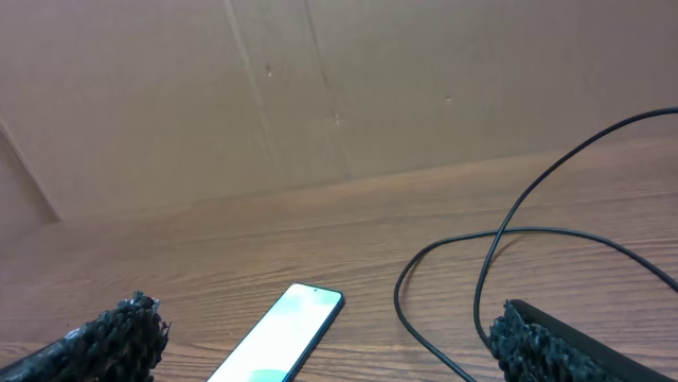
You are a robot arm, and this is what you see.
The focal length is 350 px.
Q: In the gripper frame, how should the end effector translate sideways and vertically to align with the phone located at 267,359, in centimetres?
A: The in-plane displacement from the gripper axis to the phone located at 267,359 amounts to 6.4 cm left and 20.3 cm down.
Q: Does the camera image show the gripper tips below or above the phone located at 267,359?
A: In the camera image, the gripper tips are above the phone located at 267,359.
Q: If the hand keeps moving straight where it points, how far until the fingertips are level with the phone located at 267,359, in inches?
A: Moving straight along its axis, the tool tip reaches the level of the phone located at 267,359 after 5.9 in.
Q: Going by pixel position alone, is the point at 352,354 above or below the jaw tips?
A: In the image, the point at 352,354 is below the jaw tips.
